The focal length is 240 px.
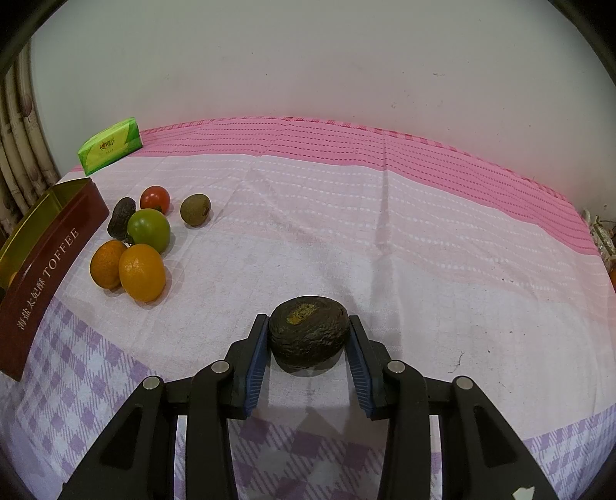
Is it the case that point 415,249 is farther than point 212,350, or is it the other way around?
point 415,249

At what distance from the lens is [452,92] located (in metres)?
0.241

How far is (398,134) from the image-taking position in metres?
0.316

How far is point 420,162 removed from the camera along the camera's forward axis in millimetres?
256

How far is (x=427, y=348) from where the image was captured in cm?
11.4

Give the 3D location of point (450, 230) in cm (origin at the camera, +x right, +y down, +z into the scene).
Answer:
(12.5, -2.6, 17.7)

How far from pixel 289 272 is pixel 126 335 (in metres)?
0.118

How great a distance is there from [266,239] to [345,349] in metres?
0.095

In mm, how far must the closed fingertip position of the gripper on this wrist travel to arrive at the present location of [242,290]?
45

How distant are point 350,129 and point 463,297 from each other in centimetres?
28.9

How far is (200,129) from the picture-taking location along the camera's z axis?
33.9 cm

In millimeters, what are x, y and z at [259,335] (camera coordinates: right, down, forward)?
(-20, 32, 97)

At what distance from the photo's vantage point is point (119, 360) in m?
0.103

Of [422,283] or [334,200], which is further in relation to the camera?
[334,200]

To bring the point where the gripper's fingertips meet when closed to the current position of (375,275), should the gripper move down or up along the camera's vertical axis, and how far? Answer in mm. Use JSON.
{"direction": "up", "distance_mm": 27}

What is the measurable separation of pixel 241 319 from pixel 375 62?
0.376m

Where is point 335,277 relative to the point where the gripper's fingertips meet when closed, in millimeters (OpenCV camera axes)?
(17, -27, 17)

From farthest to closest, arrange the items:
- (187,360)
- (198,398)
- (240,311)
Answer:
(240,311), (187,360), (198,398)

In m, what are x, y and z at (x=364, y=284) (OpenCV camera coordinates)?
(0.036, 0.015, 0.142)

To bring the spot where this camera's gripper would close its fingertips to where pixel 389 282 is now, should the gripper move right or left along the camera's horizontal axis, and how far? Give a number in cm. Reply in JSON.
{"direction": "right", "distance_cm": 5.1}

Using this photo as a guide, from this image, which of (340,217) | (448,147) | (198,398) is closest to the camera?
(198,398)

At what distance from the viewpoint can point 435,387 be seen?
67 mm

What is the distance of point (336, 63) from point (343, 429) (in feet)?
1.373

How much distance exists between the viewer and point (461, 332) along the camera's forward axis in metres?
0.119

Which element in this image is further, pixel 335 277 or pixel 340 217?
pixel 340 217

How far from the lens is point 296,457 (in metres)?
0.081

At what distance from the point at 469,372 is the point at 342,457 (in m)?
0.085
